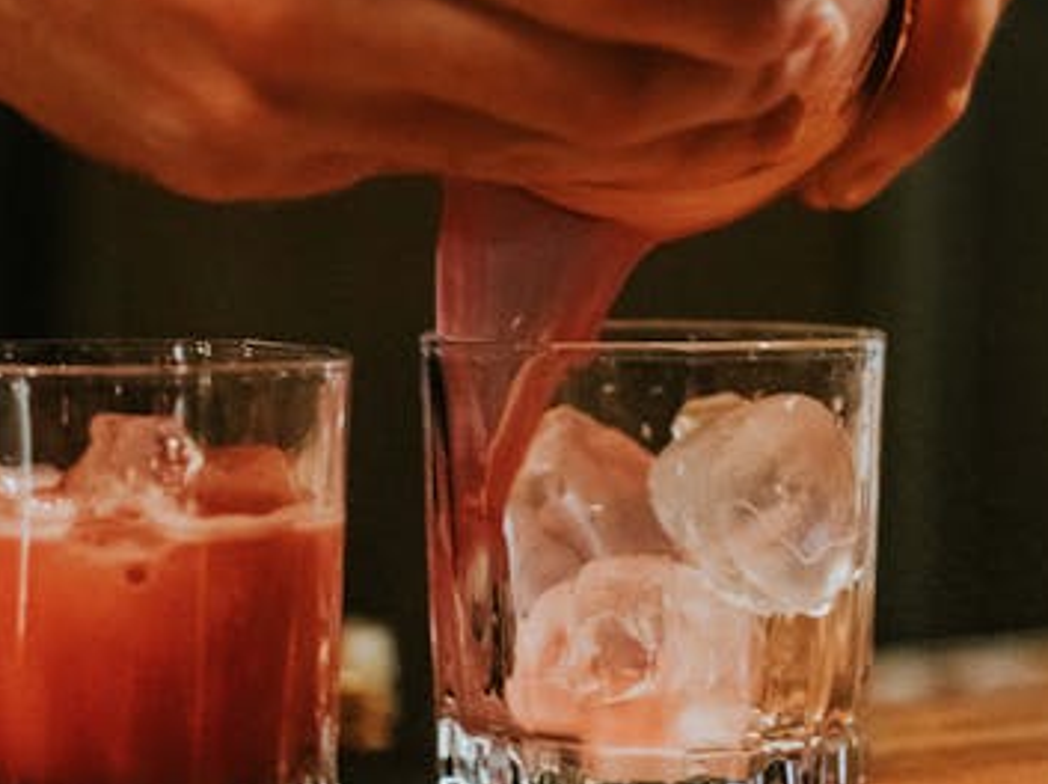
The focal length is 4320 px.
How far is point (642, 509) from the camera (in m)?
0.765
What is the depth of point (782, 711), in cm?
77.2
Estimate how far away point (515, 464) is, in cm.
77.4
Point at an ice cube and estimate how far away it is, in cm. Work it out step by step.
Location: (636, 657)
Edge pixels: (515, 657), (758, 660)
Span in pixels = √((758 − 515)² + (660 − 657)²) = 243 px
True span ≈ 4.3 cm
Depth = focal length × true span ÷ span in pixels = 4320 × 4.3 ÷ 243 = 76.4 cm
